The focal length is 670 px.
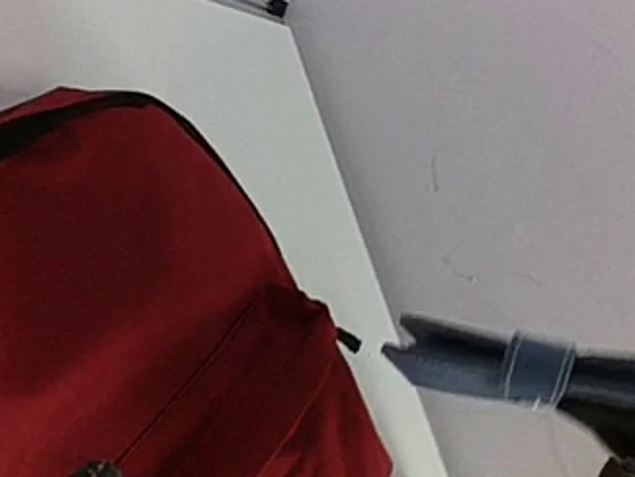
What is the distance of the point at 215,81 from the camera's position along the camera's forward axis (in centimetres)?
67.2

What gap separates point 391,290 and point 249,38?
1.222ft

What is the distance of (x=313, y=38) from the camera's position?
2.902 feet

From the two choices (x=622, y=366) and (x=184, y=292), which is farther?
(x=184, y=292)

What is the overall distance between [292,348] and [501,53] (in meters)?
0.526

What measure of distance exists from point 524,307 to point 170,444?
574 mm

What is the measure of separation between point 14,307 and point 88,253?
0.057 m

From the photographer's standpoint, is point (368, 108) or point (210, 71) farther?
point (368, 108)

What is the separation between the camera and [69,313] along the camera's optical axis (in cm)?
31.3

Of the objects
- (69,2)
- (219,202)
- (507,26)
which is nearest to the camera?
(219,202)

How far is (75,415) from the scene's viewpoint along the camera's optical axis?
0.298 metres

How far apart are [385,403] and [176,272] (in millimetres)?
449

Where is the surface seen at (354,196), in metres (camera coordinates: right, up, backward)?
(0.049, 0.056, -0.884)

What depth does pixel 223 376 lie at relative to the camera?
0.386 m

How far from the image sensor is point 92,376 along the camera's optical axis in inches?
12.22

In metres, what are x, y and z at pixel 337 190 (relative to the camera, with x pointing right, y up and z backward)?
(0.025, 0.060, -0.832)

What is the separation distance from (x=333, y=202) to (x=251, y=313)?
403 millimetres

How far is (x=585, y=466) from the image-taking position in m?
0.789

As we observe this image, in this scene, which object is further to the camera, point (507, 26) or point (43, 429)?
point (507, 26)

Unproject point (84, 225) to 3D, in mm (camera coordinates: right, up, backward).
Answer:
(-125, 5, -344)

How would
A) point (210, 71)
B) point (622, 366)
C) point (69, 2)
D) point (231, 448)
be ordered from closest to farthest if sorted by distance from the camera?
1. point (622, 366)
2. point (231, 448)
3. point (69, 2)
4. point (210, 71)

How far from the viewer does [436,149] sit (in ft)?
2.726

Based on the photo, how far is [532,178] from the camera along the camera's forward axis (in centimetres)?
78.2
